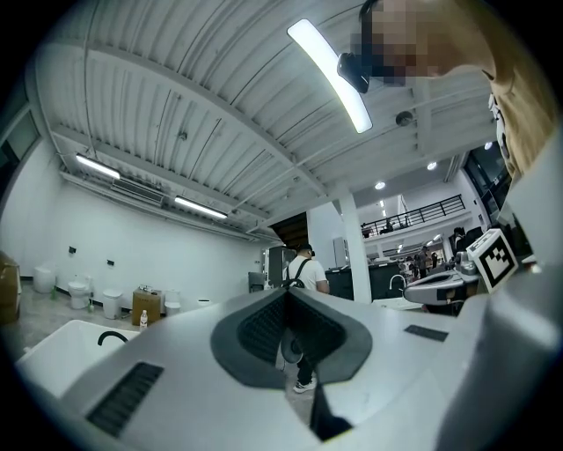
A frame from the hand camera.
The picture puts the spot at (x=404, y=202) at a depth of 21.3 ft.
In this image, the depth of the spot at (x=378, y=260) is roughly 6.6 ft.
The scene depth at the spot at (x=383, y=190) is 19.5 ft.
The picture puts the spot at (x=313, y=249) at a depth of 8.6 ft.
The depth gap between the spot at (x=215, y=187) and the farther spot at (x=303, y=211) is 1.7 ft.
